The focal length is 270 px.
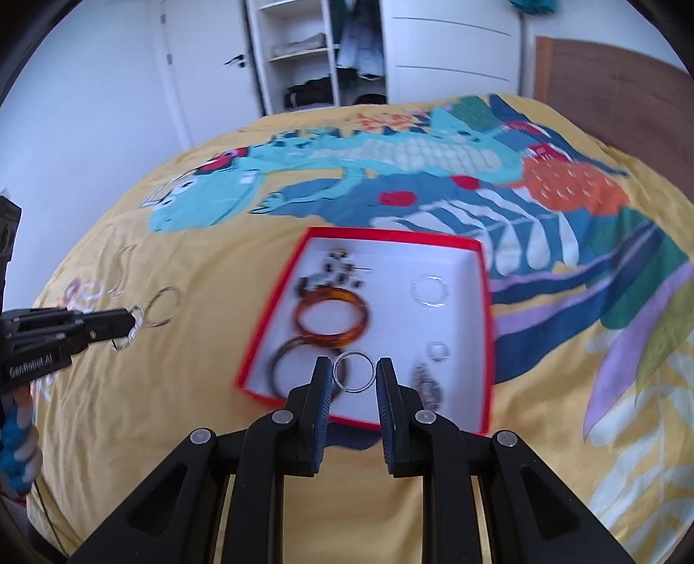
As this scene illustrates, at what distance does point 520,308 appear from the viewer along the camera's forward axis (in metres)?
0.237

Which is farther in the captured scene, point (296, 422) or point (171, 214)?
point (171, 214)

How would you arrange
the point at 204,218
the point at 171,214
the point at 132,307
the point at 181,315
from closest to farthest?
1. the point at 181,315
2. the point at 132,307
3. the point at 204,218
4. the point at 171,214

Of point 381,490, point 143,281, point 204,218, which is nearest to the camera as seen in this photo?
point 381,490

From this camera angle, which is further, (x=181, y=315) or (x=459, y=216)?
(x=459, y=216)

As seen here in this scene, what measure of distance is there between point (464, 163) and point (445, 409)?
0.494 meters

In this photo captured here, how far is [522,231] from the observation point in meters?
0.324

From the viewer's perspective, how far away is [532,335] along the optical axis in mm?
213

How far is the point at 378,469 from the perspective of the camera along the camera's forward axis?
169 mm

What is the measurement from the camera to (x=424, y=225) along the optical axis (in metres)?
0.336

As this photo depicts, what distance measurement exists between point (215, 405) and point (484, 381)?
0.243 meters

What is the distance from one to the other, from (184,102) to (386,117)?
6.551 feet

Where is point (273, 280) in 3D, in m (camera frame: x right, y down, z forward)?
(-0.089, -0.003, 0.320)

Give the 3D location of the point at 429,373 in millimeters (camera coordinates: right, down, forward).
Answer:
(73, 80, 221)

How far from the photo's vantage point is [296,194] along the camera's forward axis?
1.517 ft

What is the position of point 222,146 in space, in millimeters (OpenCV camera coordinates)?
(-472, -519, 858)

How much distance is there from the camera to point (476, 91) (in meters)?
1.057

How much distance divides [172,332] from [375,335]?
253mm

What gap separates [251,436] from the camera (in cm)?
6.4

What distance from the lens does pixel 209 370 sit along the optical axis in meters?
0.246

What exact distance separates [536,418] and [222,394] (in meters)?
0.285

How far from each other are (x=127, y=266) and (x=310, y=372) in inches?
18.26

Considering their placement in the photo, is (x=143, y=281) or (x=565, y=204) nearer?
(x=565, y=204)
